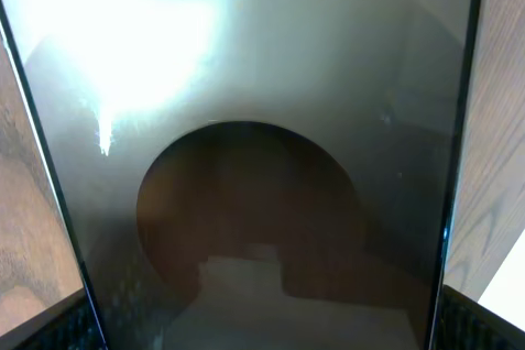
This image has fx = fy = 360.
[request] fingers -> the phone: lateral, vertical, depth?
[reply] The fingertips need to go 6 millimetres to the left, 53 millimetres up and 3 millimetres forward.
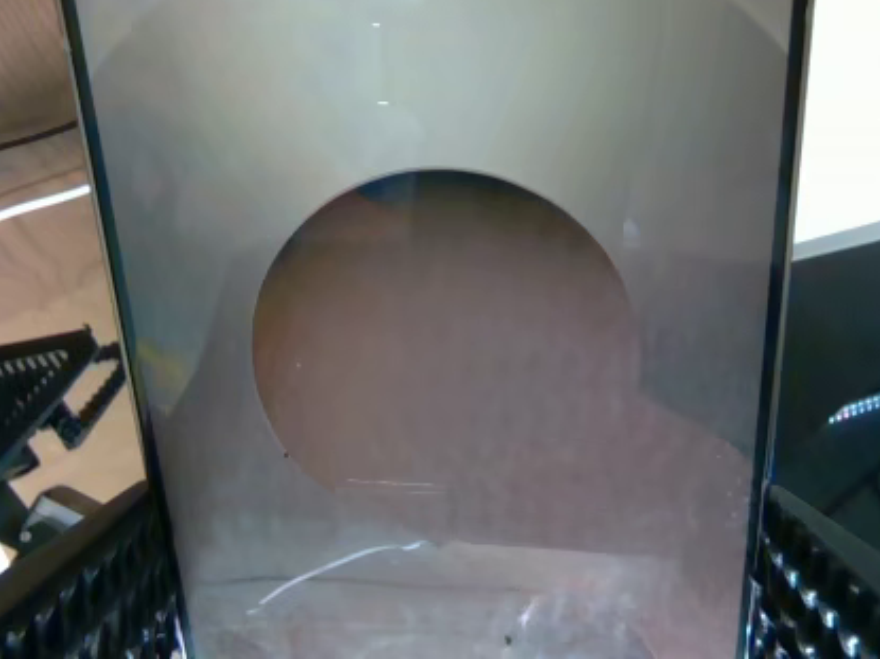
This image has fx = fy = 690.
[request] fingers -> the phone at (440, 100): lateral, vertical, depth?
[reply] The fingertips need to go 3 millimetres to the left, 57 millimetres up and 3 millimetres forward.
